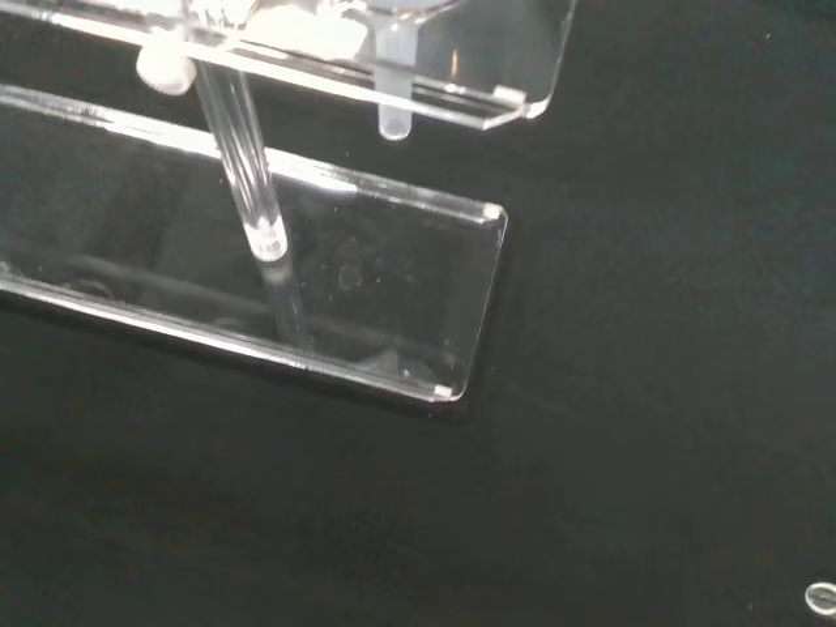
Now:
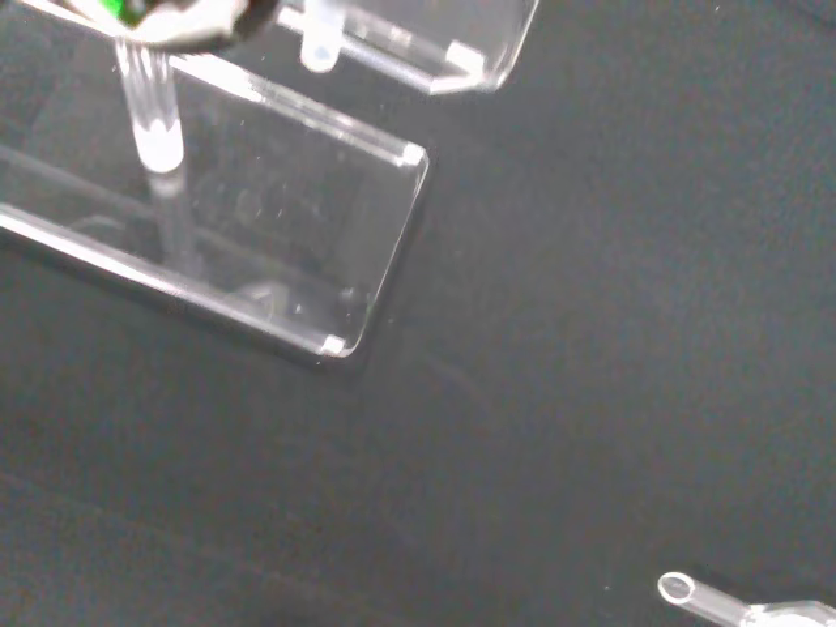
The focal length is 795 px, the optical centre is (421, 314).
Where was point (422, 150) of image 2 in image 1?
[500, 207]
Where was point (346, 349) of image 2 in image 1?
[454, 396]
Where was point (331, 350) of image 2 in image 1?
[441, 397]
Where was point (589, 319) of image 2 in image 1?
[688, 340]
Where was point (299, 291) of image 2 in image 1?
[405, 356]
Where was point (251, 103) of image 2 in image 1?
[340, 192]
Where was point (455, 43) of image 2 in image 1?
[499, 88]
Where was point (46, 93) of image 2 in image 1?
[167, 211]
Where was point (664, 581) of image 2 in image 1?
[811, 593]
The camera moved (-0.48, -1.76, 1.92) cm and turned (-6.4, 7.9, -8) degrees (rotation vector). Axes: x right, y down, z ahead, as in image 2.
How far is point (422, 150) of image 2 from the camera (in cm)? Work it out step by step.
Match in image 1: (500, 207)
Lens distortion: small
Without the rotation = (500, 207) rotated by (6.4, -7.9, 8) degrees = (411, 120)
Disparity in y = 120 - 150 = -30 px
Pixels from centre = 120 - 314 = -194 px
Depth = (focal length · move down - pixels from centre · move ahead) / disparity = (795 · (-1.76) - (-194) · 1.92) / (-30) = (-1399.2 - (-372.48)) / (-30) = -1026.72 / (-30) = 34.2 cm
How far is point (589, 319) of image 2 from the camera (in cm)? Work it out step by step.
Match in image 1: (688, 340)
Lens distortion: small
Without the rotation = (688, 340) rotated by (6.4, -7.9, 8) degrees = (571, 280)
Disparity in y = 280 - 319 = -39 px
Pixels from centre = 280 - 314 = -34 px
Depth = (focal length · move down - pixels from centre · move ahead) / disparity = (795 · (-1.76) - (-34) · 1.92) / (-39) = (-1399.2 - (-65.28)) / (-39) = -1333.92 / (-39) = 34.2 cm
